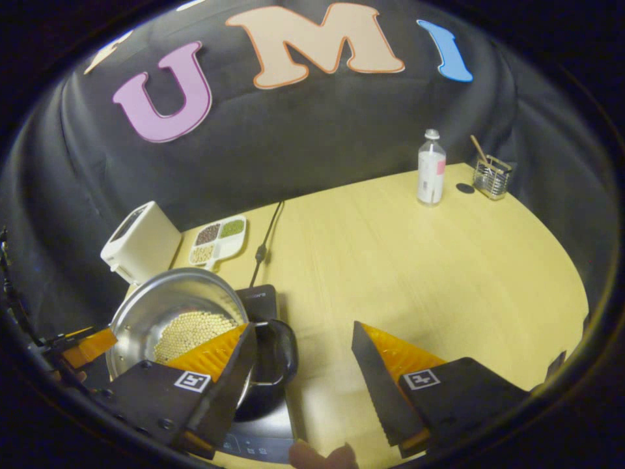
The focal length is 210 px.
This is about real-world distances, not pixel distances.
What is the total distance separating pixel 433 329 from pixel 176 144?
672mm

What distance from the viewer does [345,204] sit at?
51.0cm

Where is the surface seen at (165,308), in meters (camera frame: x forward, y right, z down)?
(0.260, -0.243, 0.138)

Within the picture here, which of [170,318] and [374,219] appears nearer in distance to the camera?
[170,318]

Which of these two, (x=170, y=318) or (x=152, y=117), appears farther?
(x=152, y=117)

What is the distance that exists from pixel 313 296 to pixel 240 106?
47.7 cm

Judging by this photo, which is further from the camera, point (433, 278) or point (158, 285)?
point (433, 278)

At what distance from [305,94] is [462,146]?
515mm

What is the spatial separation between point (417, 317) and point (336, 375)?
153 mm

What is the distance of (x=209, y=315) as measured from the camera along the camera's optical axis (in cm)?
27.1

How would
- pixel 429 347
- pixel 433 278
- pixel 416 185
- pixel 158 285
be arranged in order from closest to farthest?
1. pixel 429 347
2. pixel 158 285
3. pixel 433 278
4. pixel 416 185

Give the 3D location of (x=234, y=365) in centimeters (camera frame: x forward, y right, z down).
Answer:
(8.3, -4.1, 7.8)

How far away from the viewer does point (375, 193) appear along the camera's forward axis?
1.695 feet

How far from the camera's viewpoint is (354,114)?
41.7cm

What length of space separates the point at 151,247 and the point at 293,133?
460 millimetres

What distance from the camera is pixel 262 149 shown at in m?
0.46

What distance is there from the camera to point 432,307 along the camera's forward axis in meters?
0.27

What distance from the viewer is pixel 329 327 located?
0.29 meters

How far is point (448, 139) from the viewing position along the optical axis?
18.52 inches

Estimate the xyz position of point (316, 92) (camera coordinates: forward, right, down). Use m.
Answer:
(0.367, 0.012, -0.361)

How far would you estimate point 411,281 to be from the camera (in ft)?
1.02

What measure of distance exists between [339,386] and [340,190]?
1.684 ft

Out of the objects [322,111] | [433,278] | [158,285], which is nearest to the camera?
[158,285]
